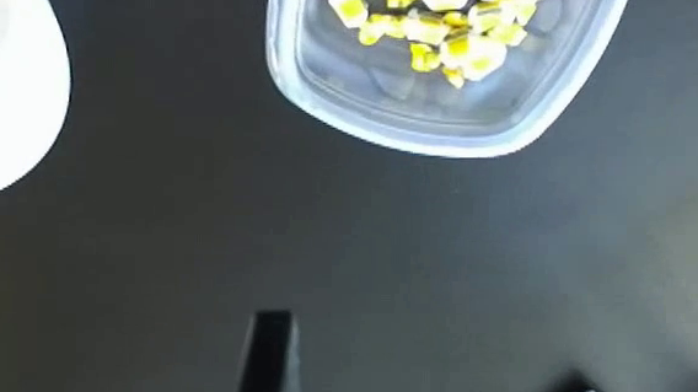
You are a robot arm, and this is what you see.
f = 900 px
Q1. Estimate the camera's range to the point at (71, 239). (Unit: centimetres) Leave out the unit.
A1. 56.3

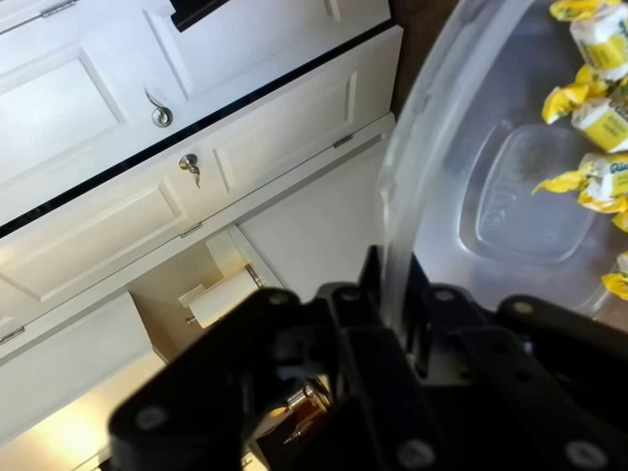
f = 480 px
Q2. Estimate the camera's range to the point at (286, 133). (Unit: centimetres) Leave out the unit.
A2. 162.7

